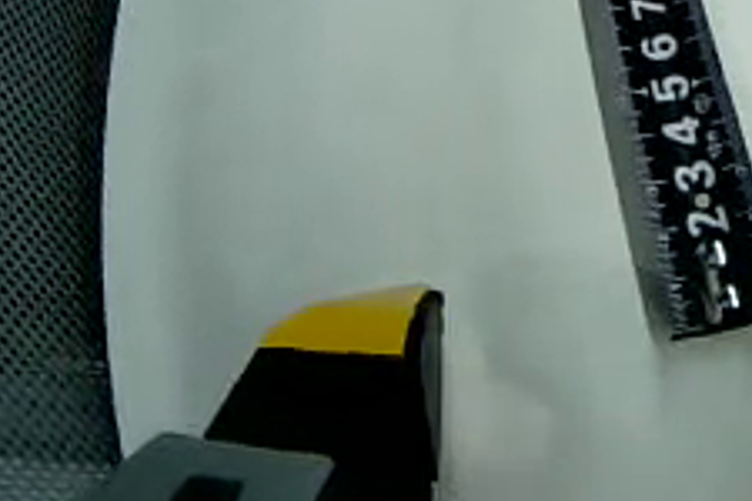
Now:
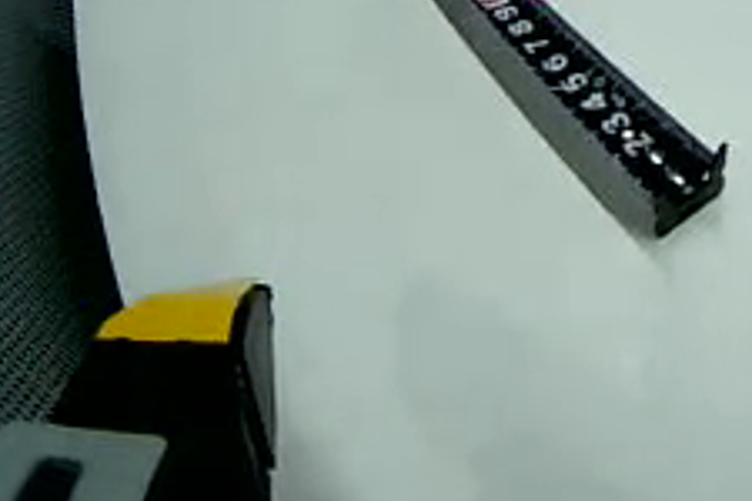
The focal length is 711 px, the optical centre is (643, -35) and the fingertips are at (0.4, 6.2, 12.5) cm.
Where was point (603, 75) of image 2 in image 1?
[711, 95]
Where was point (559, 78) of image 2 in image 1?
[654, 75]
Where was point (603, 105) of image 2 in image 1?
[691, 140]
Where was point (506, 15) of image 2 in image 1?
out of view
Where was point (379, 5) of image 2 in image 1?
out of view
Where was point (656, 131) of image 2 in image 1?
[737, 217]
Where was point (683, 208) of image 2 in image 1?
[715, 328]
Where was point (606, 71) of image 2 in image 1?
[717, 91]
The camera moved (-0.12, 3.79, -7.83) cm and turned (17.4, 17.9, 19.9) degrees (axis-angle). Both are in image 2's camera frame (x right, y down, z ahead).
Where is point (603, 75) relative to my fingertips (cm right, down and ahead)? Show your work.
Match in image 1: (711, 95)
Lens distortion: small
Without the rotation = (711, 95) rotated by (-17.4, -17.9, -19.9) degrees = (571, 343)
Disparity in y = 343 - 75 = 268 px
Pixels from centre = 343 - (-35) = 378 px
Depth = (focal length × move down - pixels from centre × move ahead) / disparity = (711 × 3.79 - 378 × (-7.83)) / 268 = (2694.69 - (-2959.74)) / 268 = 5654.43 / 268 = 21.1 cm
Right of the camera = (x - centre x) × depth / focal length = (603 - 643) × 21.1 / 711 = -1.2 cm
Down from the camera = (y - centre y) × depth / focal length = (75 - (-35)) × 21.1 / 711 = 3.3 cm
Offset = (right, down, depth) - fingertips = (-1.2, 3.3, 21.1) - (0.4, 6.2, 12.5) = (-1.6, -2.9, 8.6) cm
Is that point where the fingertips would close? no
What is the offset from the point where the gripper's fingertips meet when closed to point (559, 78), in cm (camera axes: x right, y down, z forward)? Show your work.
Match in image 1: (654, 75)
Lens distortion: small
Without the rotation = (654, 75) rotated by (-17.4, -17.9, -19.9) degrees = (503, 351)
Disparity in y = 351 - 78 = 273 px
Pixels from centre = 351 - (-35) = 386 px
Depth = (focal length × move down - pixels from centre × move ahead) / disparity = (711 × 3.79 - 386 × (-7.83)) / 273 = (2694.69 - (-3022.38)) / 273 = 5717.07 / 273 = 20.9 cm
Right of the camera = (x - centre x) × depth / focal length = (559 - 643) × 20.9 / 711 = -2.5 cm
Down from the camera = (y - centre y) × depth / focal length = (78 - (-35)) × 20.9 / 711 = 3.3 cm
Offset = (right, down, depth) - fingertips = (-2.5, 3.3, 20.9) - (0.4, 6.2, 12.5) = (-2.9, -2.9, 8.4) cm
Is that point where the fingertips would close? no
